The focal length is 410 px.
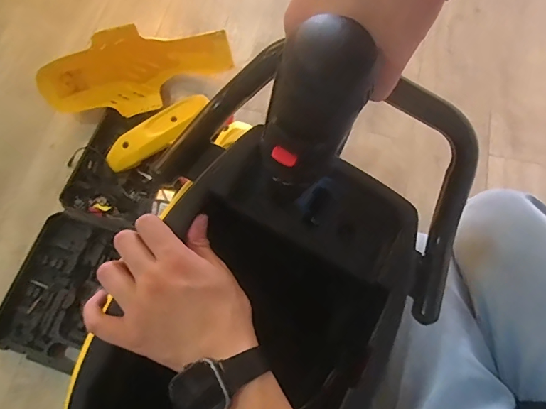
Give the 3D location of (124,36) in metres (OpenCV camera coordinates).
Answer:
(-0.361, -0.409, 1.008)

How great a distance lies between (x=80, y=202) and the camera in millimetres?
1028

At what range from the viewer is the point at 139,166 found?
3.435 ft

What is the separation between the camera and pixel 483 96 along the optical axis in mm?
1154

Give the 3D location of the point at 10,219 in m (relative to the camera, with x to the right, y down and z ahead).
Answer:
(-0.649, 0.038, 1.022)

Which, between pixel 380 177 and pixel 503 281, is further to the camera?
pixel 380 177

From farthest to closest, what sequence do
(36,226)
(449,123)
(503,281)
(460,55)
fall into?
(460,55), (36,226), (503,281), (449,123)

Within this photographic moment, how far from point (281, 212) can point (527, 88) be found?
109.8 centimetres

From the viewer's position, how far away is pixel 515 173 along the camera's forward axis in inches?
43.51

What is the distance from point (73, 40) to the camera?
1.259 metres

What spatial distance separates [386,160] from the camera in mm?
1086

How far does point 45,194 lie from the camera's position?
1.025 metres

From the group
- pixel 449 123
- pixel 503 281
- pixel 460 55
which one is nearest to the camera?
pixel 449 123

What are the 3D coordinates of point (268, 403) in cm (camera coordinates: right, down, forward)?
(-0.3, 14.4, 29.9)

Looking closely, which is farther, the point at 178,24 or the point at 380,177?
the point at 178,24

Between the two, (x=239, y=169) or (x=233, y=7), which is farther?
(x=233, y=7)

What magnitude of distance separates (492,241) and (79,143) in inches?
40.52

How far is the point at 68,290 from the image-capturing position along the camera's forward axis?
960 millimetres

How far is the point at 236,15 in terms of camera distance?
50.19 inches

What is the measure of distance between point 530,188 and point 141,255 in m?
1.114

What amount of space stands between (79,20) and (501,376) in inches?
55.31

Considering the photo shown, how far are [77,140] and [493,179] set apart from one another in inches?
44.08

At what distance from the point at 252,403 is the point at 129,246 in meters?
0.153
